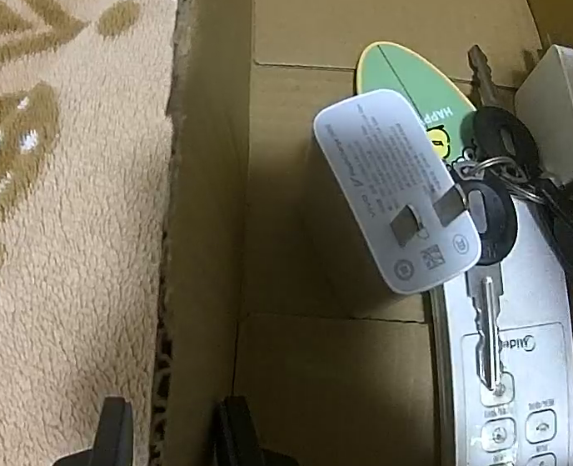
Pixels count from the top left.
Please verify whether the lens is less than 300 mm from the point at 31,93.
yes

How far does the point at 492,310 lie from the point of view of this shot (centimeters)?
about 15.6 cm

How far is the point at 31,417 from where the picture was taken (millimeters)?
about 169 mm

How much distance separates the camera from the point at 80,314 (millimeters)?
about 182 mm

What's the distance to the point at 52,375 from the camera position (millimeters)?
about 174 mm

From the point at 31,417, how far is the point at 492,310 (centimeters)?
about 17.0 cm

